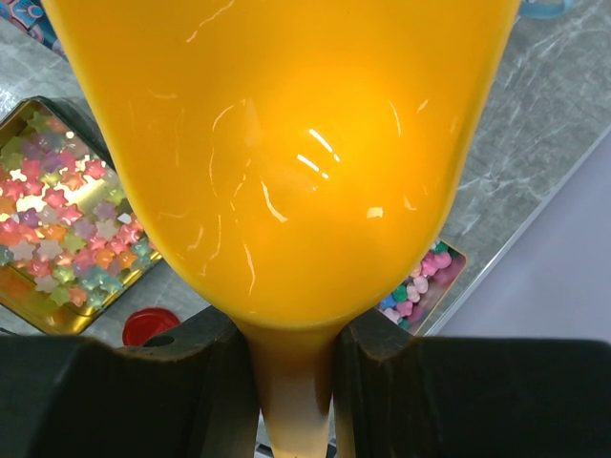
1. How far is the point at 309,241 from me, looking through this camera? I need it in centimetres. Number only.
6.9
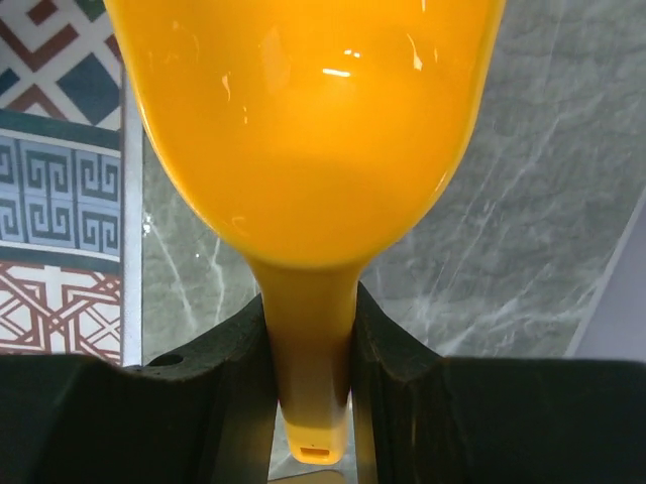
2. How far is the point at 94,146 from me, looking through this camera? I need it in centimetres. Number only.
11.6
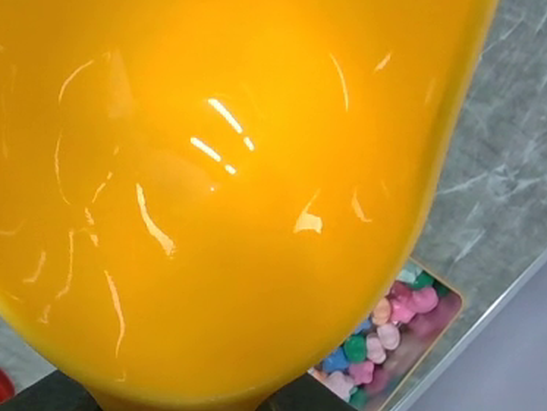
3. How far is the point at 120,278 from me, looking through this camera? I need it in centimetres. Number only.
6.7
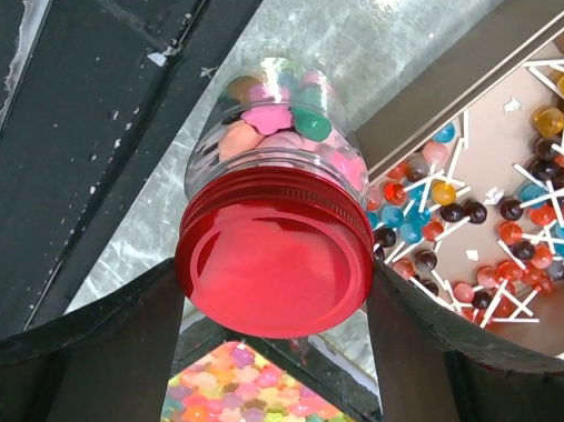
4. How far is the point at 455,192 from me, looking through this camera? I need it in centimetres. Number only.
26.5
